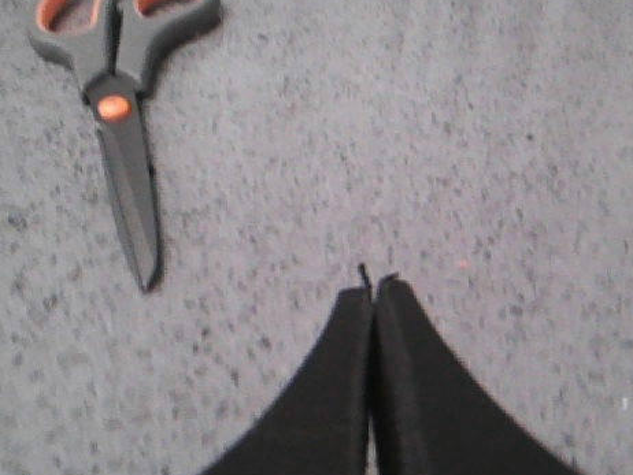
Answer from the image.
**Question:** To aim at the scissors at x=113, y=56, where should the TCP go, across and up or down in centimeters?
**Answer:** Left: 10.2 cm, up: 1.3 cm

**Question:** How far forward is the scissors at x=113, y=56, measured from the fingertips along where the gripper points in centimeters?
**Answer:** Around 16.4 cm

